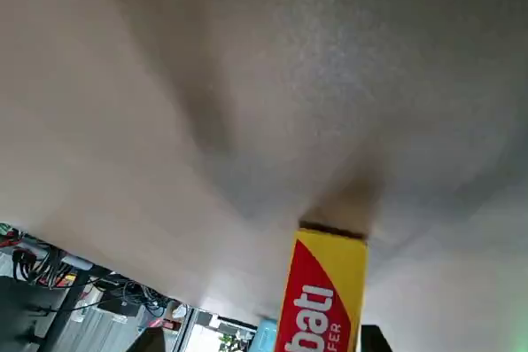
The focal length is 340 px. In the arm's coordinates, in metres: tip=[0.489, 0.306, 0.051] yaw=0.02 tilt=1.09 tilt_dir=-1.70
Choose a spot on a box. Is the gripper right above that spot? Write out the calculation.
Box: at (319, 349)
Going straight down, the gripper lands at: (296, 225)
Offset right in the image ≈ 0.025 m
Offset up in the image ≈ 0.012 m (measured parallel to the ground, though from here the point appears below the landing spot)
Image right, in the arm's axes = (cos(yaw), sin(yaw)) = (cos(0.02), sin(0.02)) = (1.000, 0.020)
Image up, in the arm's axes = (-sin(yaw), cos(yaw)) = (-0.020, 1.000)
Move = offset right × image right + offset up × image up = 0.025 × (1.000, 0.020) + 0.012 × (-0.020, 1.000) = (0.025, 0.013) m
Target = tip + move = (0.489, 0.306) + (0.025, 0.013) = (0.514, 0.319) m
Length of the move = √(0.025² + 0.013²) = 0.028 m
Lined up (within 0.02 m)? 0.028 ≥ 0.02, so no
